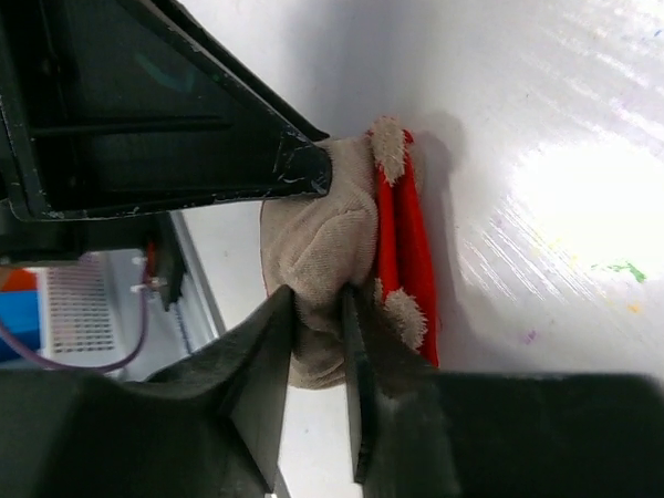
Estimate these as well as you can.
Report the depth value at the spot at (543, 283). [meters] Leave out the unit. Answer: 0.106
Depth of the spot at (442, 234) from the viewer (meters)? Leave out the unit. Answer: 0.132
Estimate the distance between the camera and the spot at (114, 45). [meters] Leave out the unit. Answer: 0.114
From this vantage point, how far off is the spot at (60, 16) (meters)? Leave out the unit. Answer: 0.110
how far apart the spot at (60, 16) and the spot at (149, 133)
[meters] Leave out the unit. Answer: 0.035
Determine the distance from the spot at (495, 54) to the spot at (442, 234). [meters] Leave out the unit. Answer: 0.051
